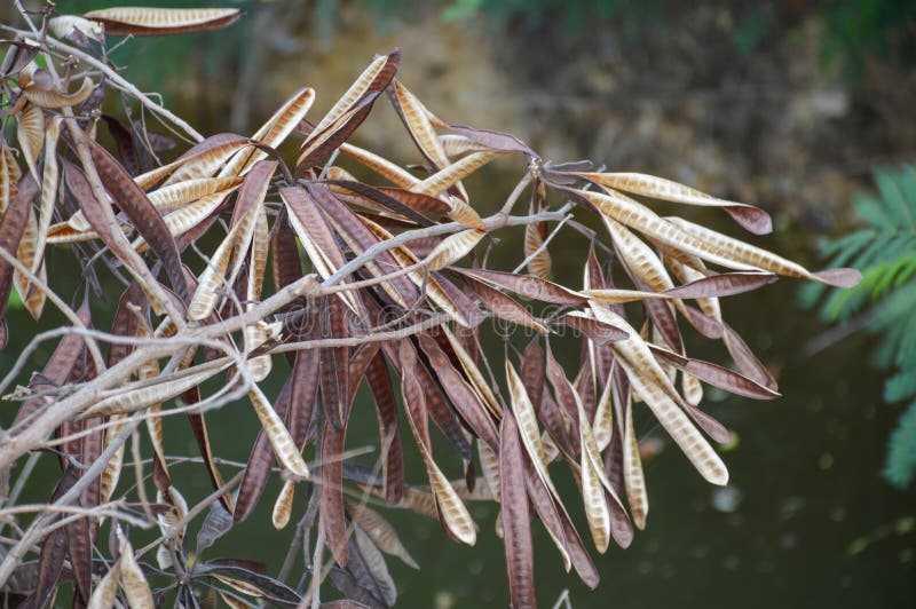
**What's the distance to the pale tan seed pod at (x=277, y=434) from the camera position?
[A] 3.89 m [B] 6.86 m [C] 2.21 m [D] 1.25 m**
[D] 1.25 m

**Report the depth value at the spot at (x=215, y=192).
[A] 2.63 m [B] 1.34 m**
[B] 1.34 m

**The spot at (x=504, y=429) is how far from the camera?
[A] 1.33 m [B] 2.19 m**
[A] 1.33 m

